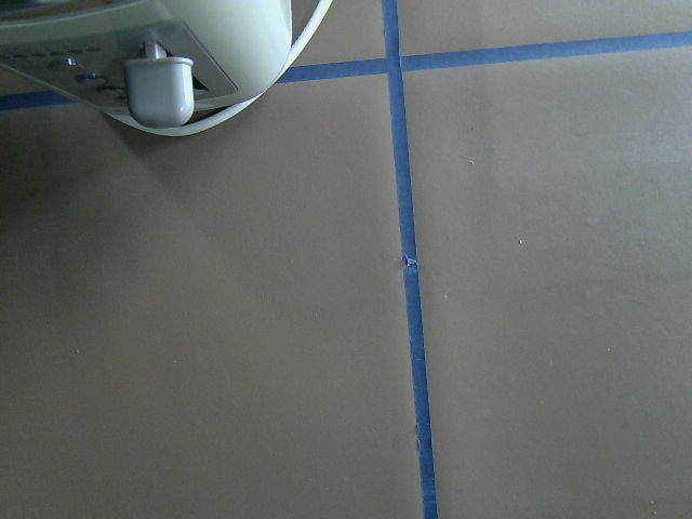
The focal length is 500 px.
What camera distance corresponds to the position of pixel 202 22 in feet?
0.643

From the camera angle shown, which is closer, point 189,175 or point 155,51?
point 155,51

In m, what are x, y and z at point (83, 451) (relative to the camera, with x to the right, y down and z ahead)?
(-0.185, 0.134, 0.353)

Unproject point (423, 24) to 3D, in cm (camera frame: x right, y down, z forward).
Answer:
(5.1, -15.8, 33.4)

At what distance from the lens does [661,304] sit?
1.139 feet

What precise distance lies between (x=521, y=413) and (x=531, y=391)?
17 millimetres

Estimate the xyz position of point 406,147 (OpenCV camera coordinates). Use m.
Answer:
(0.041, -0.077, 0.340)

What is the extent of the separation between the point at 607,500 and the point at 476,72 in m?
0.313

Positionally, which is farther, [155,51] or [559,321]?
[559,321]

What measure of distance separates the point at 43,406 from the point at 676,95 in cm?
48.4

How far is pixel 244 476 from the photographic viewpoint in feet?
1.164

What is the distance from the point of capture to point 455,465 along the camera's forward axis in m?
0.355

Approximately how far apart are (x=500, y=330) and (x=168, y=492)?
26.0cm

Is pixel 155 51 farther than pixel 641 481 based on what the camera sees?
No

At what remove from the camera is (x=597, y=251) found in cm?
34.5

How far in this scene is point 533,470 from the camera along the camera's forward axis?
0.355 m

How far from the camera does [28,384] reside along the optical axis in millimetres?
350

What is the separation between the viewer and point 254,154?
0.340 meters

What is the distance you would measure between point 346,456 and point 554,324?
172 millimetres

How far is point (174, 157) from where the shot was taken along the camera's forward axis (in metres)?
0.339

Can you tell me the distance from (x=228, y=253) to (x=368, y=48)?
16.7 cm
